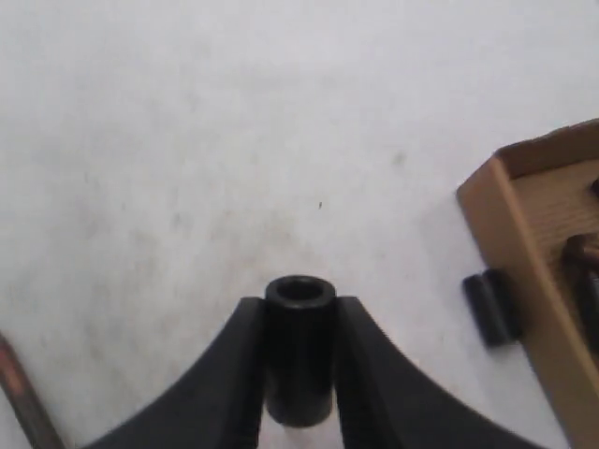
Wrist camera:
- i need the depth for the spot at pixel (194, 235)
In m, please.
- I'd estimate 0.223 m.
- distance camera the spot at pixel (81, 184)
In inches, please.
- Around 8.7 in.
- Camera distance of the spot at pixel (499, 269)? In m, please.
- That's 0.228 m.
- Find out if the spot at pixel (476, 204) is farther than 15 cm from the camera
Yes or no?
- Yes
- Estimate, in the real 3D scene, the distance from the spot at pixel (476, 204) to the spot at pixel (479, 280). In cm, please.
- Looks like 4.0 cm.
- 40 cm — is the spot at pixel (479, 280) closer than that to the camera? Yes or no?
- Yes
